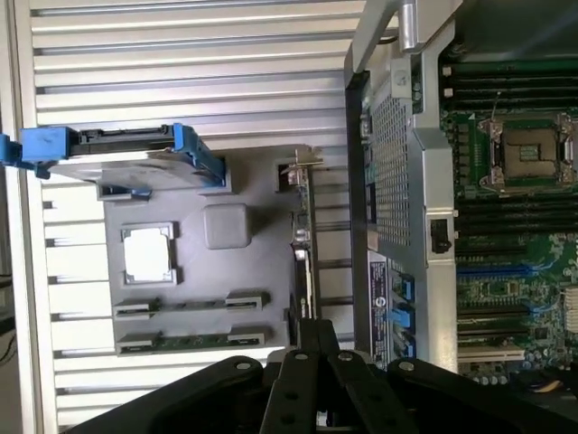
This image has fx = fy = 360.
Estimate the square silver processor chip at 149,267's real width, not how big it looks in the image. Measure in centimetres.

4.7 cm.

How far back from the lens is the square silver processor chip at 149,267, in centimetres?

35.4 cm.

